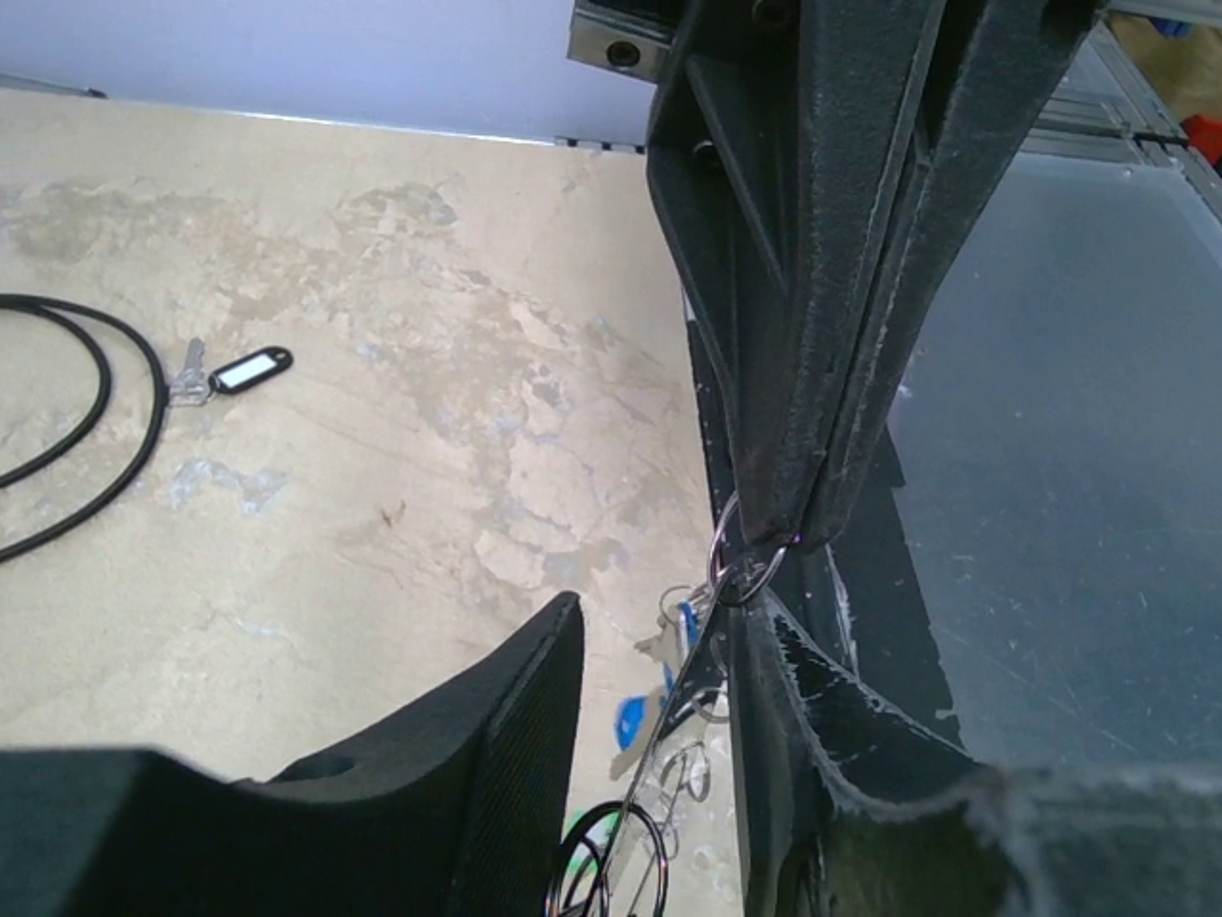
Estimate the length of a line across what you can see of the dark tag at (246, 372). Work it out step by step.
Physical size ≈ 4.6 cm
Edges: (212, 388), (288, 353)
Size in the image = √((288 - 212)² + (388 - 353)²) = 84 px
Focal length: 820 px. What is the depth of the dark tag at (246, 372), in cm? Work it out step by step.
Depth = focal length · physical size / size in the image = 820 · 4.6 / 84 = 44.9 cm
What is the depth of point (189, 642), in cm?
38.0
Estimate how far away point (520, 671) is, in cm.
10.1
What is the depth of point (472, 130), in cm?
71.5
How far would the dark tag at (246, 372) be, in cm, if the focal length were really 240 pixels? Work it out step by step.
Depth = focal length · physical size / size in the image = 240 · 4.6 / 84 = 13.1 cm
